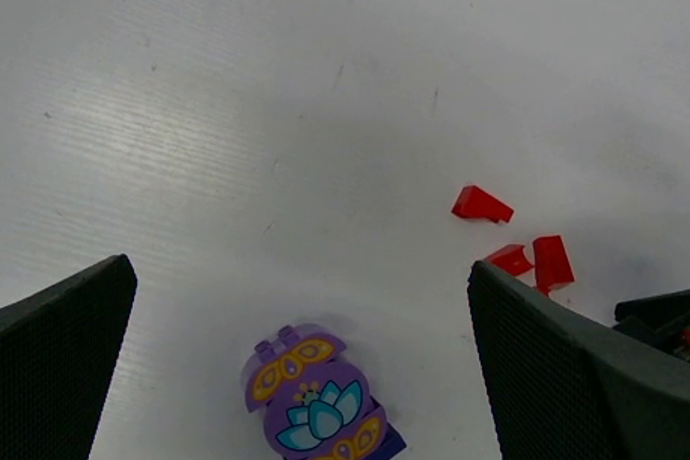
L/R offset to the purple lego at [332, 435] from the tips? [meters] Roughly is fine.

Right: 0.01 meters.

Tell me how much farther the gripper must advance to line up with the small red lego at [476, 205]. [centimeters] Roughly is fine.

15 centimeters.

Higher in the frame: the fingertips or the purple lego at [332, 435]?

The fingertips.

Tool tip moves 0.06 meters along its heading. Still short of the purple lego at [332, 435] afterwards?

No.

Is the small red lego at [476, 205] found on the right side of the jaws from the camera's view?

Yes.

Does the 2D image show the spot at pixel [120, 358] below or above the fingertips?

Below.

